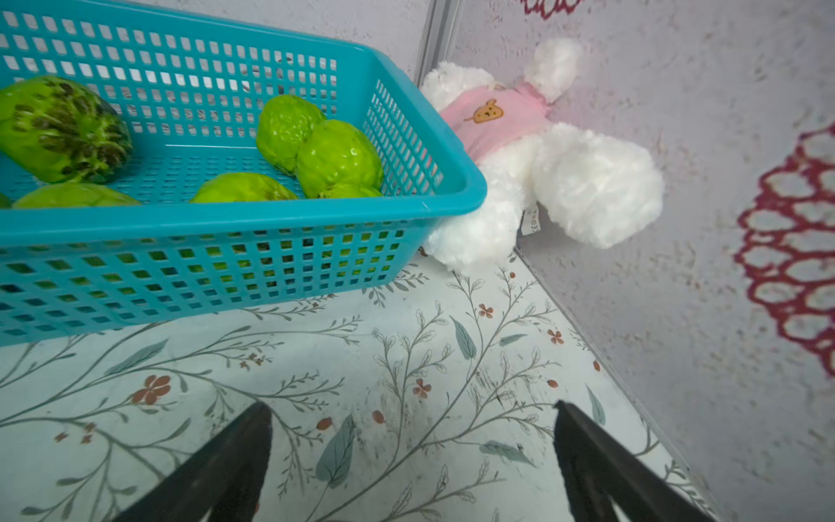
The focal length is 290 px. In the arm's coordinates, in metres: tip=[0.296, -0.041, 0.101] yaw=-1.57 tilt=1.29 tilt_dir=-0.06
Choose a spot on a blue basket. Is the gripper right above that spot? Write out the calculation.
Blue basket: at (97, 269)
Going straight down, the gripper lands at: (382, 489)
Offset right in the picture ≈ -0.147 m
Offset up in the picture ≈ 0.059 m
Picture right, in the arm's axes = (cos(yaw), sin(yaw)) = (cos(-1.57), sin(-1.57)) = (0.001, -1.000)
Picture up, in the arm's axes = (-sin(yaw), cos(yaw)) = (1.000, 0.001)
Move = offset right × picture right + offset up × picture up = -0.147 × (0.001, -1.000) + 0.059 × (1.000, 0.001) = (0.059, 0.147) m
New position = tip + move = (0.296, -0.041) + (0.059, 0.147) = (0.355, 0.106) m
Length of the move = √(0.059² + 0.147²) = 0.158 m
Lined up (within 0.02 m)? 0.158 ≥ 0.02, so no
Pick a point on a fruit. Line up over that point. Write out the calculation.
Fruit: at (288, 120)
Going straight down, the gripper lands at: (382, 489)
Offset right in the picture ≈ -0.123 m
Offset up in the picture ≈ 0.257 m
Picture right, in the arm's axes = (cos(yaw), sin(yaw)) = (cos(-1.57), sin(-1.57)) = (0.001, -1.000)
Picture up, in the arm's axes = (-sin(yaw), cos(yaw)) = (1.000, 0.001)
Move = offset right × picture right + offset up × picture up = -0.123 × (0.001, -1.000) + 0.257 × (1.000, 0.001) = (0.257, 0.123) m
New position = tip + move = (0.296, -0.041) + (0.257, 0.123) = (0.553, 0.082) m
Length of the move = √(0.257² + 0.123²) = 0.285 m
Lined up to begin with (within 0.02 m)? 0.285 ≥ 0.02, so no
